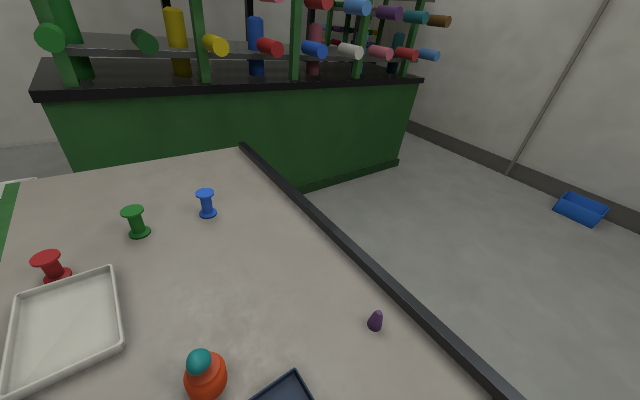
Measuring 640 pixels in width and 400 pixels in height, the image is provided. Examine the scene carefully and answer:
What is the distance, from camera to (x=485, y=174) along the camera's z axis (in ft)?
12.44

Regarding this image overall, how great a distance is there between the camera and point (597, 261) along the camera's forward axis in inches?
97.67

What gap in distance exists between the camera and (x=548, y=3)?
3037 mm

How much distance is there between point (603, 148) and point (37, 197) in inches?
188.39

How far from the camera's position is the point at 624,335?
1.86 meters

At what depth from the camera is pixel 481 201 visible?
3.16 meters

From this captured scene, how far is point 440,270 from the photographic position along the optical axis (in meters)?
2.17

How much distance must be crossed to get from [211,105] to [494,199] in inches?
128.02

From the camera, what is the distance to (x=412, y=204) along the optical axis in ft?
9.65

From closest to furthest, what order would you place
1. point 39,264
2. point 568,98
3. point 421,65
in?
point 39,264
point 568,98
point 421,65

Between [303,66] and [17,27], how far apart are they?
111.33 inches

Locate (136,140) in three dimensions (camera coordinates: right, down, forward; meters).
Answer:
(-1.181, -0.383, 1.714)

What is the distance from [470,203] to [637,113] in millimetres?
1809

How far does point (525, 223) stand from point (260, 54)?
310.6 cm

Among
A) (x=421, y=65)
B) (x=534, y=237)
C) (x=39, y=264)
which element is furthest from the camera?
(x=421, y=65)

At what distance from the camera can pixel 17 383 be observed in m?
0.59

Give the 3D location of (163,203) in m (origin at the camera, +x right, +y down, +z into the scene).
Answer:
(-0.684, 0.015, 1.164)

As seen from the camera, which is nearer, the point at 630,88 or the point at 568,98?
the point at 630,88

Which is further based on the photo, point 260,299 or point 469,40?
point 469,40

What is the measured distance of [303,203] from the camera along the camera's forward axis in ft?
3.91

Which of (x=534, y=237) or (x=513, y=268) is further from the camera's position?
(x=534, y=237)

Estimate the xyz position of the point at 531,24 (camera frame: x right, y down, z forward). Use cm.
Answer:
(254.2, -211.0, 320.0)

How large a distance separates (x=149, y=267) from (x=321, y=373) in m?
0.64
